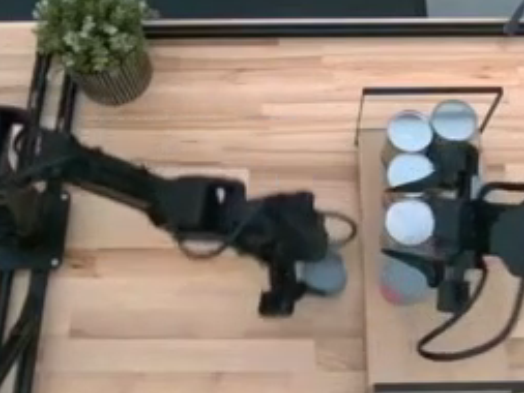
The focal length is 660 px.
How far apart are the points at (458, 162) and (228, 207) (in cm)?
28.7
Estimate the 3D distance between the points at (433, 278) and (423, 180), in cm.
10.6
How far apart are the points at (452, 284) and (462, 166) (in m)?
0.123
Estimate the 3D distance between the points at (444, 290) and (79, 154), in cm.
41.0
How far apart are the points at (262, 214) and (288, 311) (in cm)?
15.7
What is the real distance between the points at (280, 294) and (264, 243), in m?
0.071
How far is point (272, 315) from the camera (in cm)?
86.5
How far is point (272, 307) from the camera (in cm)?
86.2
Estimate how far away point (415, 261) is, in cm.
72.2
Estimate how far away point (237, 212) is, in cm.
80.7
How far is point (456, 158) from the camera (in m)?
0.701
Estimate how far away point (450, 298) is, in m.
0.680
